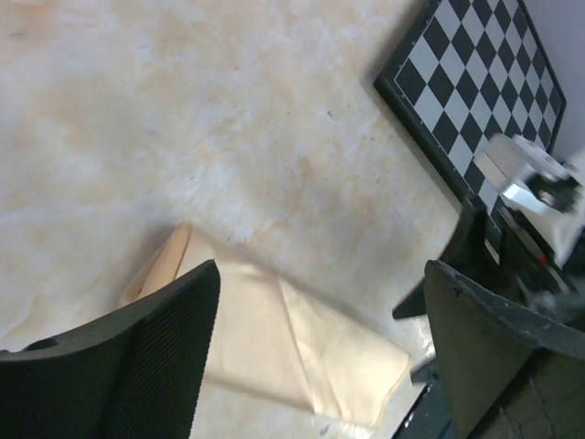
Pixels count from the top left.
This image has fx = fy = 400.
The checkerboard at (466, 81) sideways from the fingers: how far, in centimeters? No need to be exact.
right 17 centimeters

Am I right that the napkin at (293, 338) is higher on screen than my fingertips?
no

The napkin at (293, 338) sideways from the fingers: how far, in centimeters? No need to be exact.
left 2 centimeters

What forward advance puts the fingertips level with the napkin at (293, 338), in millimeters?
roughly 54 millimeters

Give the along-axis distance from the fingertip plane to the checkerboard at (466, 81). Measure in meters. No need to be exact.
roughly 0.33 meters

